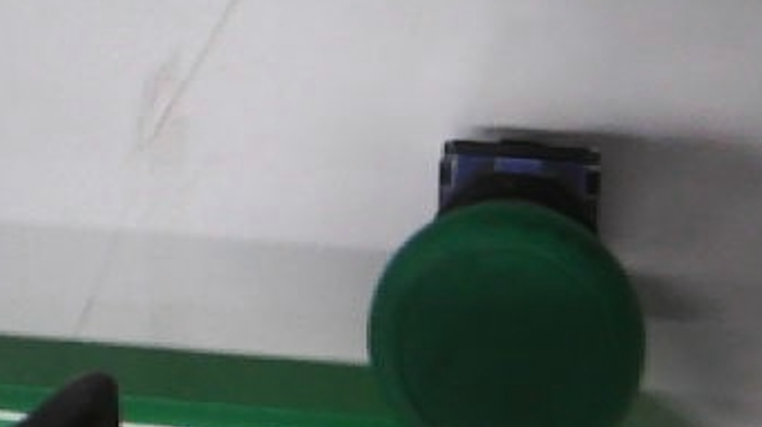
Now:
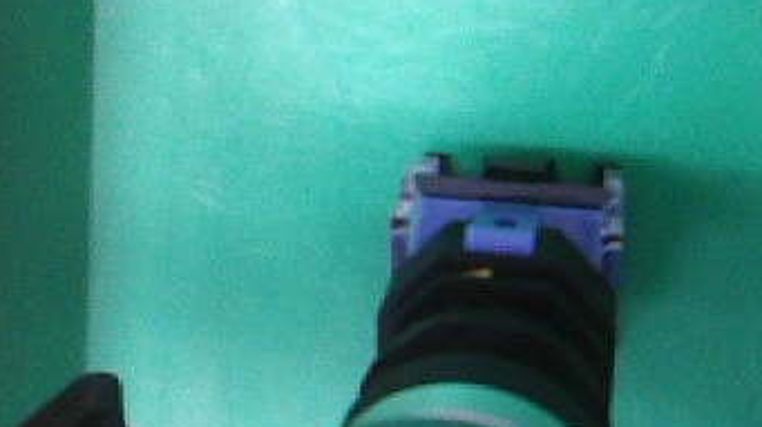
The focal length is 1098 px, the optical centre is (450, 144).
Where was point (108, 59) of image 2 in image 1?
out of view
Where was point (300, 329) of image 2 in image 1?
out of view
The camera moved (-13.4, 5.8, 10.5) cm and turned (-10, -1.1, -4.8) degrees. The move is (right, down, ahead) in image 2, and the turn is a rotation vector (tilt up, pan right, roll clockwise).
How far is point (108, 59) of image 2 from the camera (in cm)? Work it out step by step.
Same point in image 1: out of view, so can't triangulate
Depth by eye ≈ 16.3 cm
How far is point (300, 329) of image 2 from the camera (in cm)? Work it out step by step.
Same point in image 1: out of view, so can't triangulate
Depth by eye ≈ 17.5 cm
